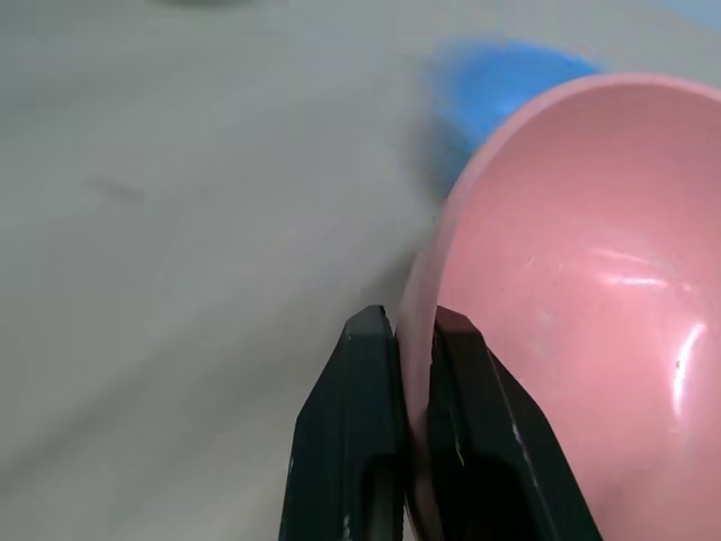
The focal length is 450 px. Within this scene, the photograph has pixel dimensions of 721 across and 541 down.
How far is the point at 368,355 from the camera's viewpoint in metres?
0.07

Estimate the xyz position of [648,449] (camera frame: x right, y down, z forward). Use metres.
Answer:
(0.091, 0.056, 0.137)

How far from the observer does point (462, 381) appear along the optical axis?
0.07 meters

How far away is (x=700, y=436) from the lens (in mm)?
139

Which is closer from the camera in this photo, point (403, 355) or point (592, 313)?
point (403, 355)

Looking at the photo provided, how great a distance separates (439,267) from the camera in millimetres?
74

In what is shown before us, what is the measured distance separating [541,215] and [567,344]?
4.0 cm

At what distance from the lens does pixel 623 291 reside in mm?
142

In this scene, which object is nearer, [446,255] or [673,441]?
[446,255]

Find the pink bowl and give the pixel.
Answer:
(562, 292)

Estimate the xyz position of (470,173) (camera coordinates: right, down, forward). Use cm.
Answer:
(2.1, -1.7, 8.0)

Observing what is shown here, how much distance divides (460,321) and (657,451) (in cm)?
10.9

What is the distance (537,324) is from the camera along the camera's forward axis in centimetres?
13.2

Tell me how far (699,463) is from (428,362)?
12.5cm

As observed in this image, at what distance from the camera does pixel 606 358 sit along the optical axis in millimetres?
138

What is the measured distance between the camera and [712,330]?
0.474 feet
